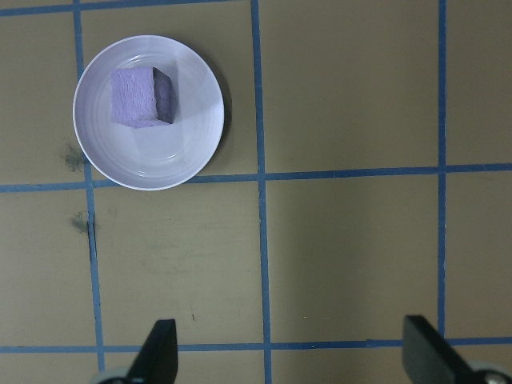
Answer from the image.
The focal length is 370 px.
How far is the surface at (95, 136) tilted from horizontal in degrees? 32
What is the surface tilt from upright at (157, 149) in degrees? 89
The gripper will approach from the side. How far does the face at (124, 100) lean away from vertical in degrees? 85
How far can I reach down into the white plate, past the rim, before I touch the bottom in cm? 2.3
